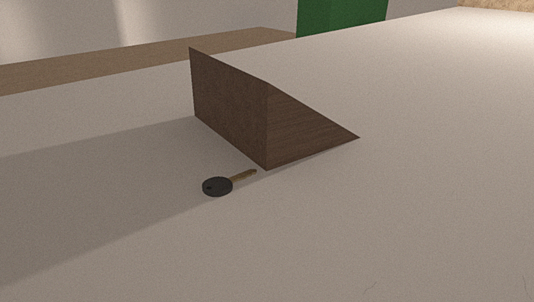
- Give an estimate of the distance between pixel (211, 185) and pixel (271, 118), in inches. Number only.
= 2.5
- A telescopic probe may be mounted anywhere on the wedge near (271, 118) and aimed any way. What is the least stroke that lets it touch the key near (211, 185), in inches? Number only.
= 0.3
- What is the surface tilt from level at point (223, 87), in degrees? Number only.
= 90
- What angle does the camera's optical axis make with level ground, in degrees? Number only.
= 29
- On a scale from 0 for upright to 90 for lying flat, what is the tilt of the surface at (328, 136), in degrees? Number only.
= 0
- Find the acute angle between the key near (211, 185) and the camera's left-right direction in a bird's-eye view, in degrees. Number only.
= 31
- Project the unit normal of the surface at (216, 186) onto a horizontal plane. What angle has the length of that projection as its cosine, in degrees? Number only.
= 90
